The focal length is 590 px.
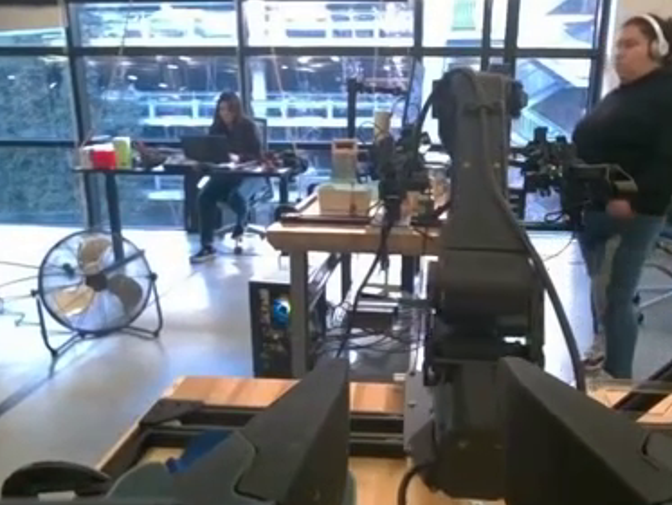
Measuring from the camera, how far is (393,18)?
414.2 centimetres

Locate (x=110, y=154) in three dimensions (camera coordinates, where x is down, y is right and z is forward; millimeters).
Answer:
(-608, -1398, 3781)

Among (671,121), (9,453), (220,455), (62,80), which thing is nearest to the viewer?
(220,455)

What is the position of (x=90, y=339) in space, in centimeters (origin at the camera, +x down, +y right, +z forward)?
(48.4, -134.0, 327.8)

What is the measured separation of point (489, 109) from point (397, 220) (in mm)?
1410

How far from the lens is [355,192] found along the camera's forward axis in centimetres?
210.9

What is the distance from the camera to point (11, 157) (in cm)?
480.1

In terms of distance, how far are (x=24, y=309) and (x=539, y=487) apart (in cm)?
406.8

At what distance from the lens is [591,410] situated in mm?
78

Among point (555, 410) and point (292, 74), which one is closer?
point (555, 410)

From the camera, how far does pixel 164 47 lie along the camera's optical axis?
4.469m

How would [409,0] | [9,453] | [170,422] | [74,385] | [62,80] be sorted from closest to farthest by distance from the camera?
[170,422] → [9,453] → [74,385] → [409,0] → [62,80]

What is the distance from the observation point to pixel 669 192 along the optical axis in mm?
2078

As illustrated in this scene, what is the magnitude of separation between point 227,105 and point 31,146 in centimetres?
175.6

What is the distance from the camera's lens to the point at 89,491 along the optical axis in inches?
22.47

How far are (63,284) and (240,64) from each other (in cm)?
207.4

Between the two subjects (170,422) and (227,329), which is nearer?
(170,422)

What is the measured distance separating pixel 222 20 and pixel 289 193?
1395 millimetres

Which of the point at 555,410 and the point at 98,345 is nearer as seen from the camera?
the point at 555,410

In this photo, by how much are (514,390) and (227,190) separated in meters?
4.184

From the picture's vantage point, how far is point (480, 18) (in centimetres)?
396.9

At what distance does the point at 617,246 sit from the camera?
2.200 metres

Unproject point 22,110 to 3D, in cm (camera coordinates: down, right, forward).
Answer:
(-108.4, -240.8, 471.9)
